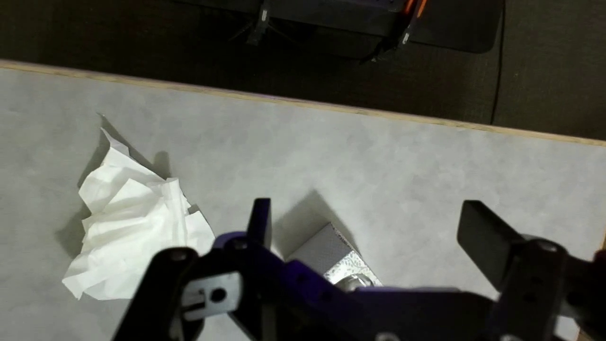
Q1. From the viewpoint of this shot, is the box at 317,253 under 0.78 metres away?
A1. yep

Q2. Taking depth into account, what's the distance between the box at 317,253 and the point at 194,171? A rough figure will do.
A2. Estimated: 0.25 metres.

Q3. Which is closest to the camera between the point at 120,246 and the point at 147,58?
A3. The point at 120,246, I think.

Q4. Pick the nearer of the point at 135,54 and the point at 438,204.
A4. The closer one is the point at 438,204.

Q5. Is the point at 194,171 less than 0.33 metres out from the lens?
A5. nope

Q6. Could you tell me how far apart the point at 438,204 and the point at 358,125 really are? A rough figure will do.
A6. That's roughly 0.23 metres.

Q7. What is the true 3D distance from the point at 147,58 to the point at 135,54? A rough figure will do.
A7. They're about 0.04 metres apart.

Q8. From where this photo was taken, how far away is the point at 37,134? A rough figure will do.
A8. Maybe 0.54 metres.

